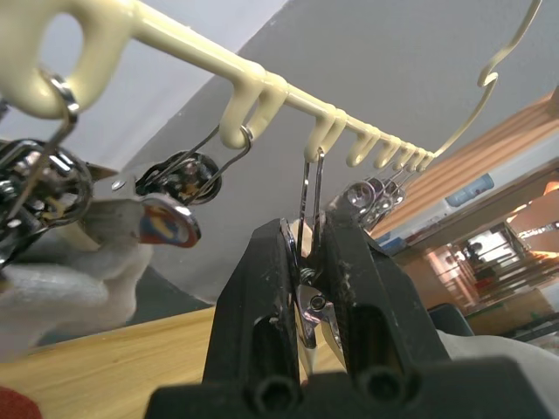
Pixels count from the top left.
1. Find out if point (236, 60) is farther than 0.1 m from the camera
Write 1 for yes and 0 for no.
0
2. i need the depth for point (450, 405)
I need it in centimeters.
~4.5 cm
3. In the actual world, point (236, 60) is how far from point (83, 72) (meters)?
~0.033 m
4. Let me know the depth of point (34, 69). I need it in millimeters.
~69 mm
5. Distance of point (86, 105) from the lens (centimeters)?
~7.8 cm
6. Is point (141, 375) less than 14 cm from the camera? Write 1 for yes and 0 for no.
0
